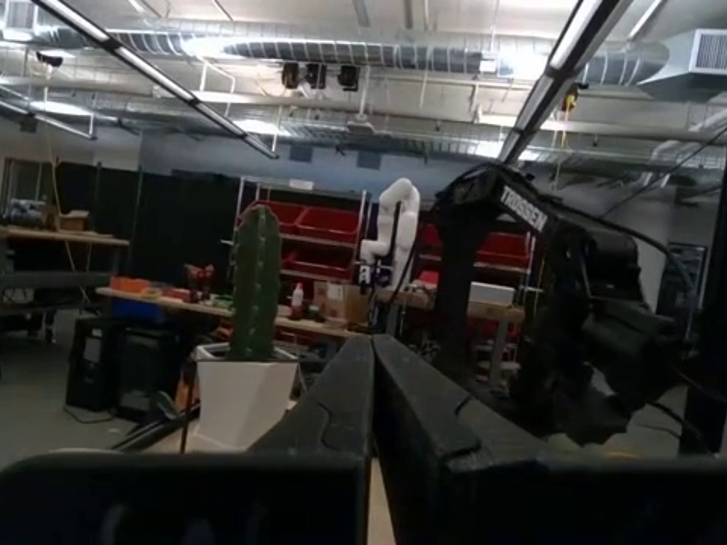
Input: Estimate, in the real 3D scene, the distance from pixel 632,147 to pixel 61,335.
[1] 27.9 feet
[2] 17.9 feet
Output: [2]
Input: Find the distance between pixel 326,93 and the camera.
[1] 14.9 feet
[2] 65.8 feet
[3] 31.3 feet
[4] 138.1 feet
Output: [1]
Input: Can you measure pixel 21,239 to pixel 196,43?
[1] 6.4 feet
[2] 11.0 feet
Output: [1]
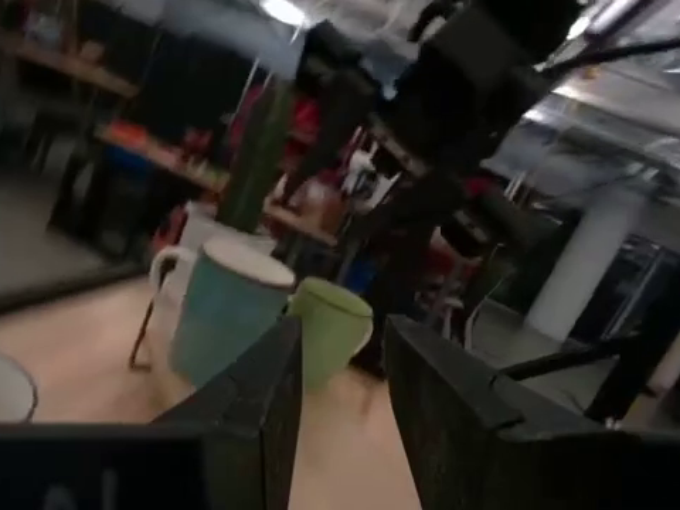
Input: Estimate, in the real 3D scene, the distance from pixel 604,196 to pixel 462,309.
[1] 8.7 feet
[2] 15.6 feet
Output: [1]
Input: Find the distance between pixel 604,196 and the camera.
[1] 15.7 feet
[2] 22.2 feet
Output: [1]
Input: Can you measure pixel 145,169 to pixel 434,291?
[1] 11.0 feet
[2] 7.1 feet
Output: [2]
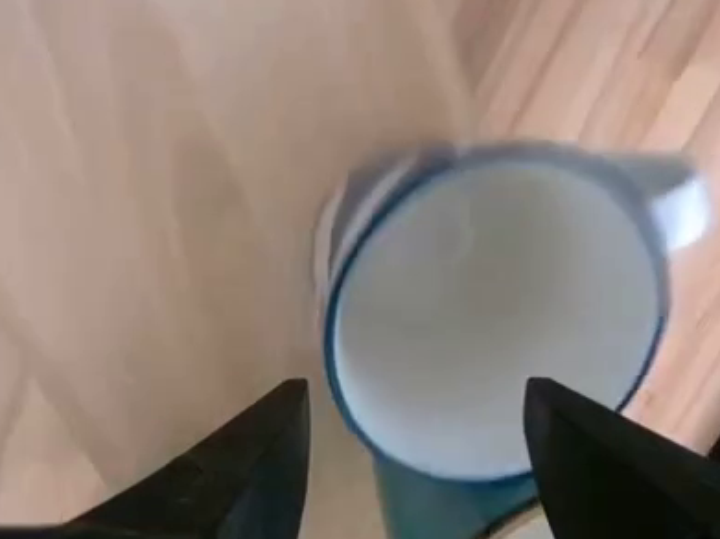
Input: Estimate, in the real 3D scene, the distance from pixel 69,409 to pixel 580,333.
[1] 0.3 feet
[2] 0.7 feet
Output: [2]
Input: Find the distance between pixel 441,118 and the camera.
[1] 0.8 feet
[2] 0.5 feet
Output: [1]
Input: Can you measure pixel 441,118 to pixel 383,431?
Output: 0.4 feet
